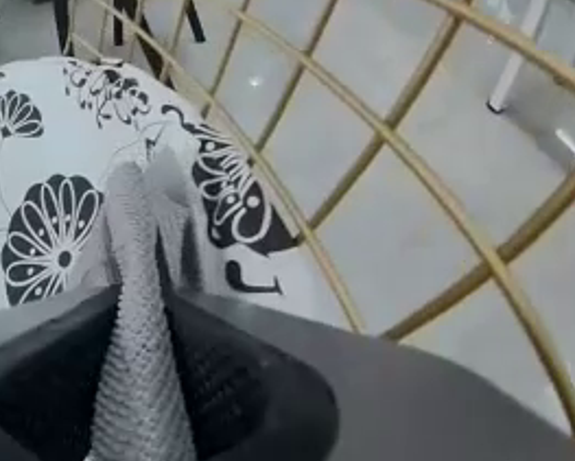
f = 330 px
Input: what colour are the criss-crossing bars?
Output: they're gold.
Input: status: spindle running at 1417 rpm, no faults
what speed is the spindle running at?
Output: it's running at 1417 rpm.
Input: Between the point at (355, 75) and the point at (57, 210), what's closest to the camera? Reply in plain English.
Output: I'd say the point at (57, 210).
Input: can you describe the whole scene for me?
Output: a dark gripper body with a ridged grey piece sticking out fills the bottom of the view, pointing at a white surface printed with black flower shapes. curved gold bars criss-cross on the right, with a pale shiny floor behind them. a few dark and light legs, maybe from furniture, show near the top.
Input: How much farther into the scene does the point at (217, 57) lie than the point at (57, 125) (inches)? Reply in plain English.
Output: The point at (217, 57) is farther by 33 inches.
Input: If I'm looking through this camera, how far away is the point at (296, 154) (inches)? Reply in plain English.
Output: The depth is 33 inches.
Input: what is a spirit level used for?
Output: it's used to check whether a surface is perfectly horizontal or vertical.
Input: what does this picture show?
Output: a close-up from a gripper camera shows a textured grey finger-like part over a white surface with a black floral pattern, next to a gold-coloured lattice.
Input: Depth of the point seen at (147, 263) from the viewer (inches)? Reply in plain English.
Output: The depth is 4 inches.
